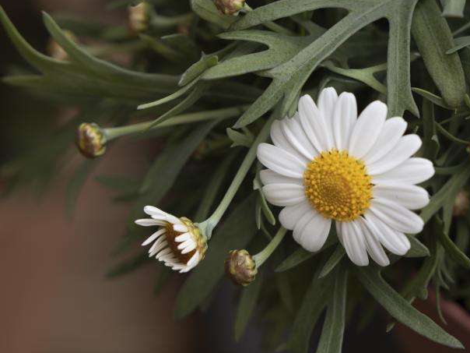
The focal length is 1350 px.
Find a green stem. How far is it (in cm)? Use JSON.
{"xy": [169, 122], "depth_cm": 29.7}
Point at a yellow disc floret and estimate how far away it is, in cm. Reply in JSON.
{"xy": [338, 185], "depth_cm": 27.4}
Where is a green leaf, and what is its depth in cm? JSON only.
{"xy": [403, 308], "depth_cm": 28.3}
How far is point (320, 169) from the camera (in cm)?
27.7
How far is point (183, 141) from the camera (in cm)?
31.3
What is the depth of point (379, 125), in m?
0.274
